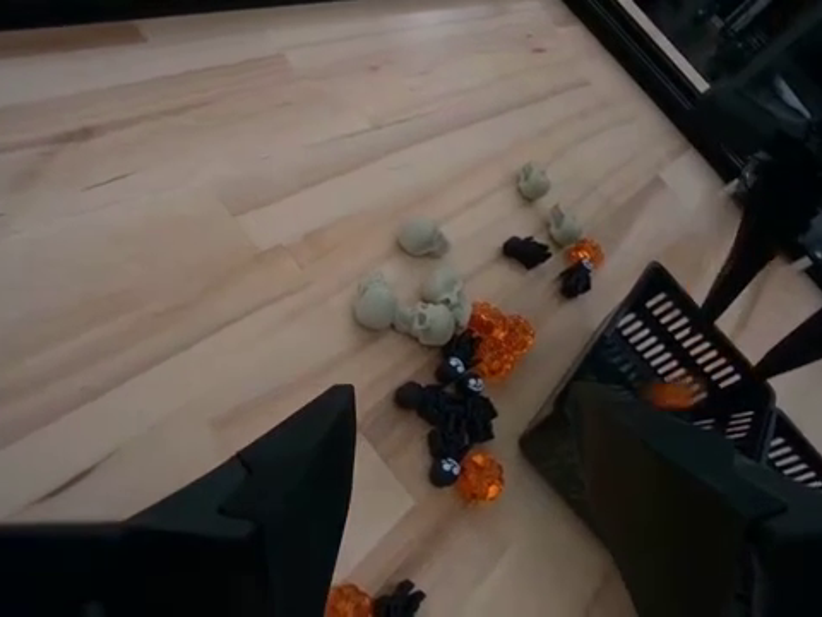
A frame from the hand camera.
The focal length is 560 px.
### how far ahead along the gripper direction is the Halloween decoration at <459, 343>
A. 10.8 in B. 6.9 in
B

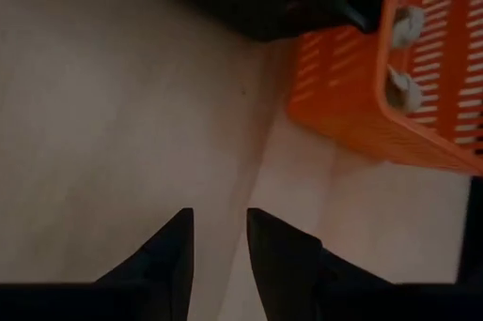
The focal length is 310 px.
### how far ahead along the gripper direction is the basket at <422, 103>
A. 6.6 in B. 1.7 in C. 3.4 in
C

